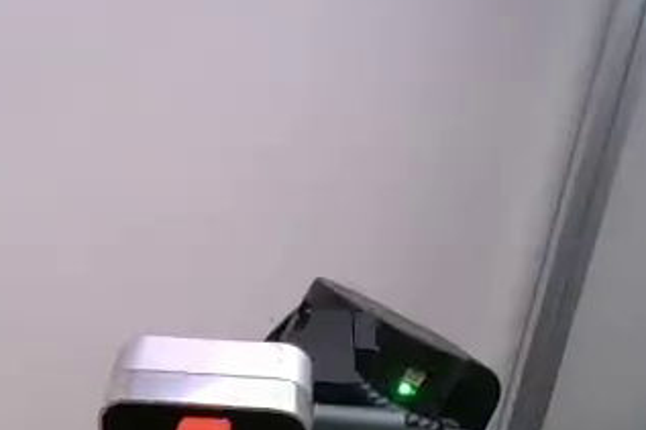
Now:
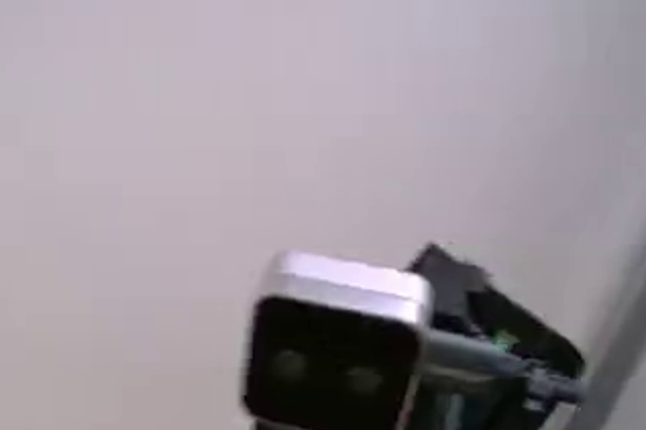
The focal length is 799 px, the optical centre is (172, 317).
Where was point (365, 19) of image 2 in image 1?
[240, 34]
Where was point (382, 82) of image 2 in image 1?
[270, 93]
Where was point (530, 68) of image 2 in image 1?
[412, 52]
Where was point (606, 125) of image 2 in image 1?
[497, 94]
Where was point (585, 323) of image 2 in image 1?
[520, 290]
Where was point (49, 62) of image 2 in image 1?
out of view
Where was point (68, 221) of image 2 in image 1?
out of view
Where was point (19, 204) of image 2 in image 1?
out of view
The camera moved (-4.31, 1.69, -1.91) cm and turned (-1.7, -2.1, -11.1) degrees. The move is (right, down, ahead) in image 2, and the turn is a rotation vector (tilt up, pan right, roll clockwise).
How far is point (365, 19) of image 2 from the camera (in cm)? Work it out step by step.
Match in image 1: (240, 34)
Lens distortion: small
Without the rotation = (240, 34) rotated by (1.7, 2.1, 11.1) degrees = (327, 27)
Shift in x = 327 - 365 = -38 px
Pixels from centre = 327 - 172 = 155 px
Depth = (focal length × move right - pixels from centre × move ahead) / shift = (799 × (-4.31) - 155 × (-1.91)) / (-38) = (-3443.69 - (-296.05)) / (-38) = -3147.64 / (-38) = 82.8 cm
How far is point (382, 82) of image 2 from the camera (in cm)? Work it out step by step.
Match in image 1: (270, 93)
Lens distortion: small
Without the rotation = (270, 93) rotated by (1.7, 2.1, 11.1) degrees = (345, 92)
Shift in x = 345 - 382 = -37 px
Pixels from centre = 345 - 172 = 173 px
Depth = (focal length × move right - pixels from centre × move ahead) / shift = (799 × (-4.31) - 173 × (-1.91)) / (-37) = (-3443.69 - (-330.43)) / (-37) = -3113.26 / (-37) = 84.1 cm
